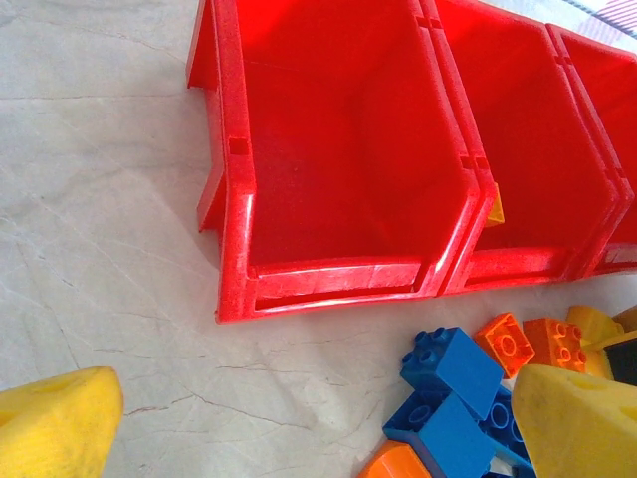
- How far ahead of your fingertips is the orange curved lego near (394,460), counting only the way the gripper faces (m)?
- 0.058 metres
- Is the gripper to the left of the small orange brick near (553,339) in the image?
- yes
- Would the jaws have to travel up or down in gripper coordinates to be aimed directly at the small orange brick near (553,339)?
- down
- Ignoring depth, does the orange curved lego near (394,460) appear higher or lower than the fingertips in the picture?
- lower
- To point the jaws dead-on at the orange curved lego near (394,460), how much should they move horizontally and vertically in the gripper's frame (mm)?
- right 40 millimetres and down 111 millimetres
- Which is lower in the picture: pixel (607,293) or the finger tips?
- the finger tips
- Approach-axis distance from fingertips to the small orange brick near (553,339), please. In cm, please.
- 13.7 centimetres
